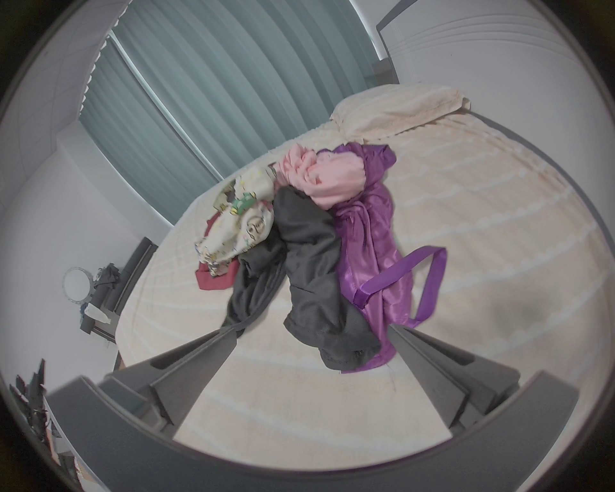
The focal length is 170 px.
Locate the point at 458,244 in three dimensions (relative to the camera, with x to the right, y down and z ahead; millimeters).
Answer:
(196, -2, 167)

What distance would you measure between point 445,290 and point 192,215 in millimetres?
1344

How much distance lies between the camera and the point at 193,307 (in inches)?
13.76

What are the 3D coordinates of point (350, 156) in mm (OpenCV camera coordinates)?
(89, -181, 305)

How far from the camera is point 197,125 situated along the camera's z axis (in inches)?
46.88

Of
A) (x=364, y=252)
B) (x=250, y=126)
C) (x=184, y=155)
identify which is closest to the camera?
(x=364, y=252)

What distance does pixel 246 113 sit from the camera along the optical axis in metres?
1.135

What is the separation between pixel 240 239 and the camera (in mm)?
257

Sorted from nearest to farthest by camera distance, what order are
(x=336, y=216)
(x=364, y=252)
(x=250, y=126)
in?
(x=364, y=252) < (x=336, y=216) < (x=250, y=126)

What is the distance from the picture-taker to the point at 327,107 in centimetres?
108.5

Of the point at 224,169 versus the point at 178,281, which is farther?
the point at 224,169

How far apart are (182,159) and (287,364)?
2.216 m

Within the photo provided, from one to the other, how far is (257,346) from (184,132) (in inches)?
79.37

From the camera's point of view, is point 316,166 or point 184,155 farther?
point 184,155

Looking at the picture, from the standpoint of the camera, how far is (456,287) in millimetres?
142

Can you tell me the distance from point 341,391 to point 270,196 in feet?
0.910

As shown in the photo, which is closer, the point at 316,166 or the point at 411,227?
the point at 411,227

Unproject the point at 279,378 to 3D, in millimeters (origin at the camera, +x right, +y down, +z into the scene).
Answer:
(-34, 164, 171)

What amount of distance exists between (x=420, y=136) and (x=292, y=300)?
51.5 cm

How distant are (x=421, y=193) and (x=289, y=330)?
0.297 meters

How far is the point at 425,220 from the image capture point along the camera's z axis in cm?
21.2

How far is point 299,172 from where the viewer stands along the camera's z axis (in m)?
0.305

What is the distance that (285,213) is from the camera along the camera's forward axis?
0.252 m
